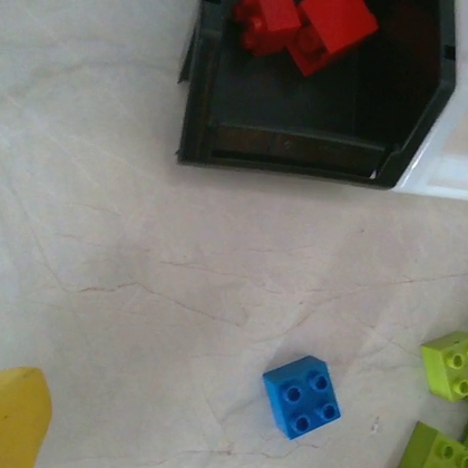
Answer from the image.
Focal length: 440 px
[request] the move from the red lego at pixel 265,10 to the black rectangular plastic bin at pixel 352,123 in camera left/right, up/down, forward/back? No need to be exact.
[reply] 5 cm to the right, 5 cm down and 5 cm forward.
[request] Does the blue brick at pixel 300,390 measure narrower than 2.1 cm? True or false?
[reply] False.
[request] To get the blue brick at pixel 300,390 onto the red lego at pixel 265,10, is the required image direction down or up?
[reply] Up.
